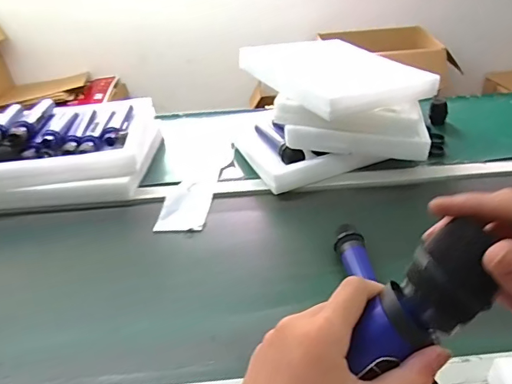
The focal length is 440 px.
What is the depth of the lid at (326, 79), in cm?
95.3
